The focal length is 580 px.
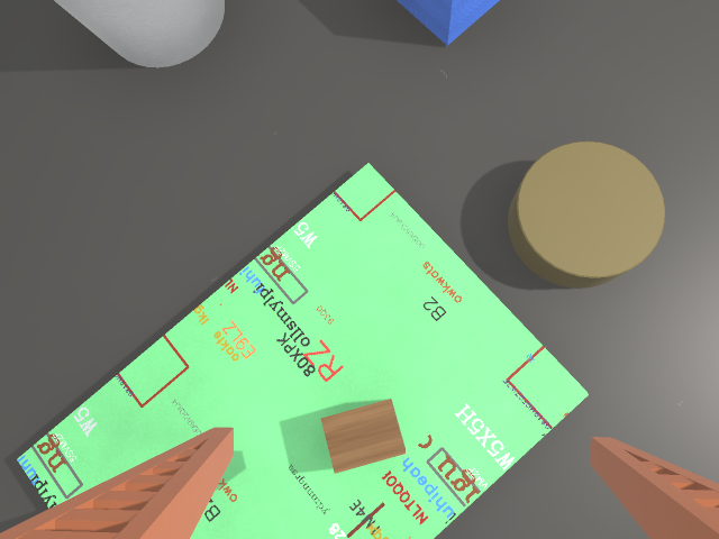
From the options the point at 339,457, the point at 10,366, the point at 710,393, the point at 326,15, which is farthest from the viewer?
the point at 326,15

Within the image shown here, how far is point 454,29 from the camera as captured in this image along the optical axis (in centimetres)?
26.4

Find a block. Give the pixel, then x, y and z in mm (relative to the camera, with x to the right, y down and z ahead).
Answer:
[363, 436], at (1, 60, 210)

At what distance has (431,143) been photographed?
26.3 centimetres

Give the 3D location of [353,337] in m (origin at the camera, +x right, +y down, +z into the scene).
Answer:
(-0.003, 0.028, 0.236)

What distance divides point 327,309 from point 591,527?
133 mm

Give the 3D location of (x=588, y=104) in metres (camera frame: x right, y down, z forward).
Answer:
(0.103, -0.074, 0.261)

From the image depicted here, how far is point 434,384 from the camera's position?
0.230m

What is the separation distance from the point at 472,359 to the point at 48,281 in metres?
0.192

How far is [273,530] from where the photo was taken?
0.222 m

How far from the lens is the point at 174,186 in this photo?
26.9 cm

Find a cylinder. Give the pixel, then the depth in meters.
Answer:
[585,215], 0.227 meters

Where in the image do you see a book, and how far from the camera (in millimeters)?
(317,356), 236 millimeters

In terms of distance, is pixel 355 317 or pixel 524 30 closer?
pixel 355 317

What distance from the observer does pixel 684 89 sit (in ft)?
0.850

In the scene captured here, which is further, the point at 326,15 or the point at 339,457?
the point at 326,15

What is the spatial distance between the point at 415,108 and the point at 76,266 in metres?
0.171

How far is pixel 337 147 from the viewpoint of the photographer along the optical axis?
0.266 meters

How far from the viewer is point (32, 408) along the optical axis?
0.824ft

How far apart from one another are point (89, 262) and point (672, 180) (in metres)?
0.261
